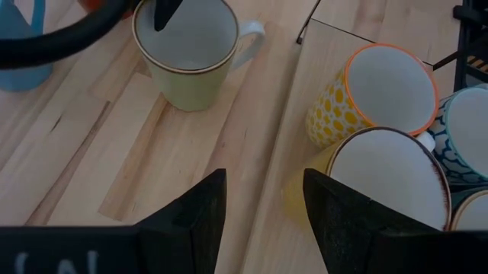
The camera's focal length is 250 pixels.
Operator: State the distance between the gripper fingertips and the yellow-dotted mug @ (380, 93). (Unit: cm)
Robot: about 15.8 cm
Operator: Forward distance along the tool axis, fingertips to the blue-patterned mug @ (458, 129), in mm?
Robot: about 103 mm
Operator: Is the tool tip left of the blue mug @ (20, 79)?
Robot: nope
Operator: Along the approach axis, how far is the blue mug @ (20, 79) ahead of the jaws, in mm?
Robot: about 186 mm
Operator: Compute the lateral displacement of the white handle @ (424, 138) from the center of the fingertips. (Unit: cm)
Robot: 13.3 cm right
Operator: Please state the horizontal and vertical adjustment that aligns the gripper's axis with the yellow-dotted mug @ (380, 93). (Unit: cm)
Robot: 10.5 cm right, then 2.0 cm up
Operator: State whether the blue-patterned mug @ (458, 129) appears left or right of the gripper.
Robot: right
